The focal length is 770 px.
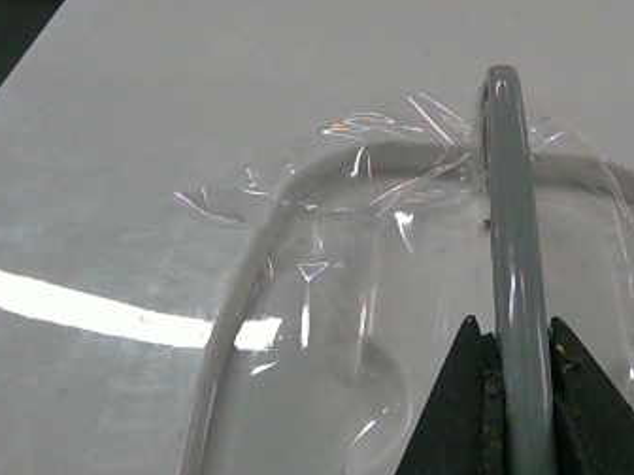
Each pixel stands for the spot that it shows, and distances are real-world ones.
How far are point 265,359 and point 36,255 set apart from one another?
5.1 centimetres

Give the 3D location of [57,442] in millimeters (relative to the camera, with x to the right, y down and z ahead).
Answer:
(-40, 32, 130)

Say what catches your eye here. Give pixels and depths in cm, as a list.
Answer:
- white lid (168,127): 18.1 cm

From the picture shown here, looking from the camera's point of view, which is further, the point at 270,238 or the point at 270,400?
the point at 270,238

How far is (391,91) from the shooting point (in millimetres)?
183

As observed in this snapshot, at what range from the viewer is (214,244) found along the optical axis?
15.4cm

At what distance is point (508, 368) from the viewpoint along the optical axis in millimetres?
85

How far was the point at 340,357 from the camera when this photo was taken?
0.14 metres

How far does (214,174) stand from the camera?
16.8 centimetres

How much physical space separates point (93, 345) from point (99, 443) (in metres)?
0.02

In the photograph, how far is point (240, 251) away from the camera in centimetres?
15.2

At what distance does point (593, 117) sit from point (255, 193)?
0.08 m

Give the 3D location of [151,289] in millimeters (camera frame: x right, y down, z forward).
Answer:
(-30, 9, 149)

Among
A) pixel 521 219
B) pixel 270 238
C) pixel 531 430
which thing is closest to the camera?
pixel 531 430

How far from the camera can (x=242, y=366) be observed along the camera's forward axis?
138mm

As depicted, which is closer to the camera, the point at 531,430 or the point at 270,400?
the point at 531,430

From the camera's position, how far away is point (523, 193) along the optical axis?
0.338 feet

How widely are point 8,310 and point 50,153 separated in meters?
0.04
